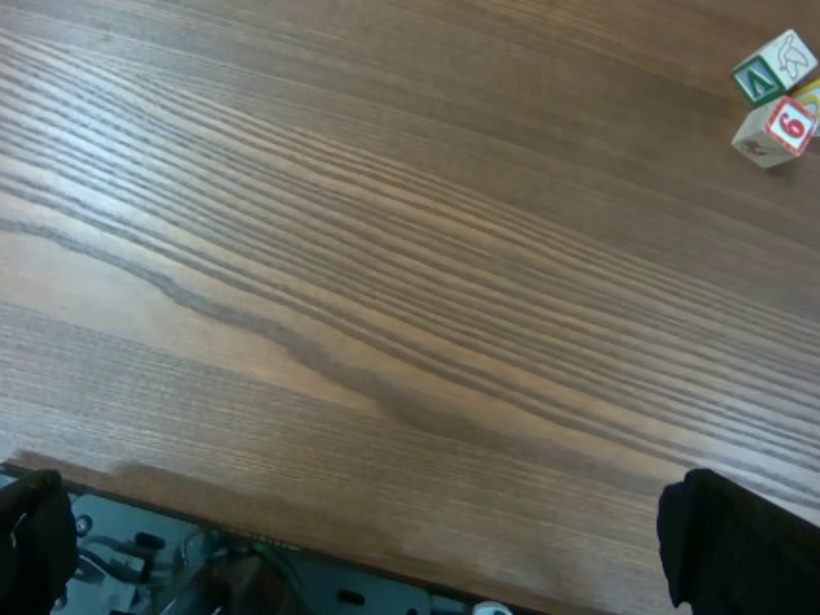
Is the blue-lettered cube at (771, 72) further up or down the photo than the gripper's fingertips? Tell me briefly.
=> In the photo, the blue-lettered cube at (771, 72) appears further up.
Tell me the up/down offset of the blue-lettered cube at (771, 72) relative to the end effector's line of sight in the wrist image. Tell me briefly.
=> Just 2.1 cm up.
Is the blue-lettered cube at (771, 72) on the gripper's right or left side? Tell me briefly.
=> Should be right.
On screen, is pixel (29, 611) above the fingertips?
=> No.
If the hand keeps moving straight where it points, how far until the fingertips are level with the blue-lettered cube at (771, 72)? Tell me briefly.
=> Something like 34.0 cm.
